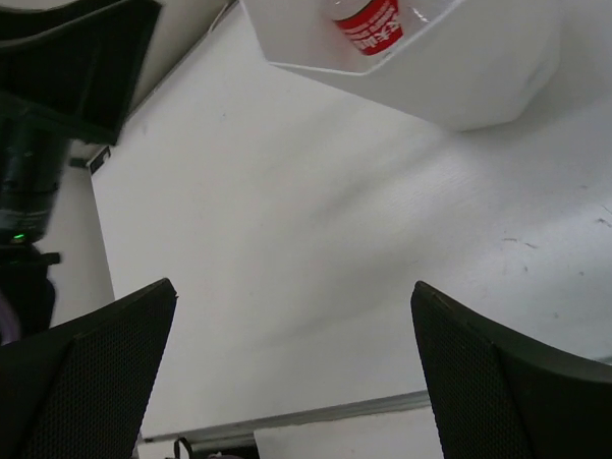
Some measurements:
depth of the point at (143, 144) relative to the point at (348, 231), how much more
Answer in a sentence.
The point at (143, 144) is 0.327 m farther back.
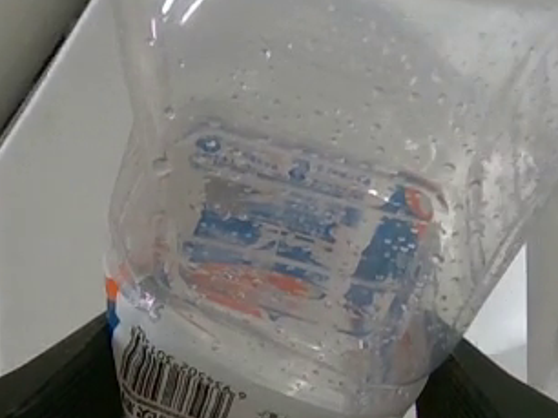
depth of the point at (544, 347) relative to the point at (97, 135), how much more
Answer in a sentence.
The point at (544, 347) is 0.141 m farther back.
